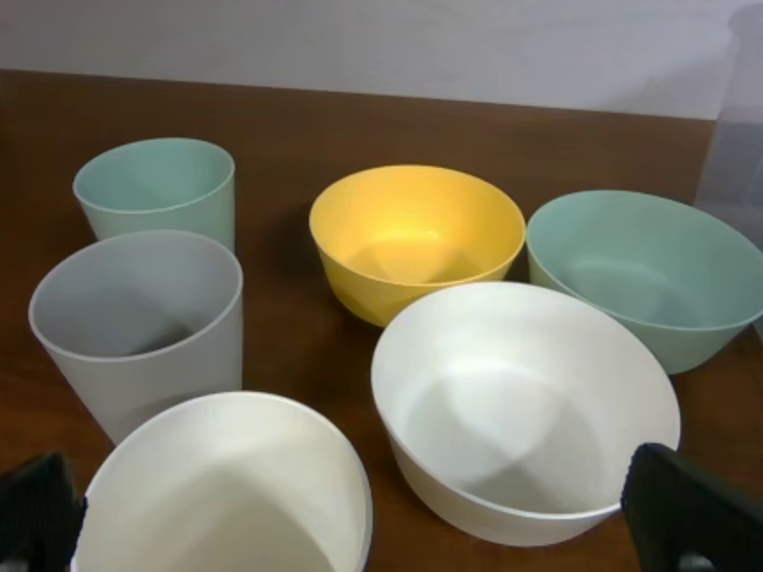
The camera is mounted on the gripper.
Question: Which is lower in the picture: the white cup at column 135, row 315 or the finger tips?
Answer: the finger tips

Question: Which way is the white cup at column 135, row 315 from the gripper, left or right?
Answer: left

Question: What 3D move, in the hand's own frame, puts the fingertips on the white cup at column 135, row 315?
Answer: 0.101 meters to the left, 0.058 meters down and 0.154 meters forward

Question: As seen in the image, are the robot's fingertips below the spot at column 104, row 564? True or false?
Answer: false

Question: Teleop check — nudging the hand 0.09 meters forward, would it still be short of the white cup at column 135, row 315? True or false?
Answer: true

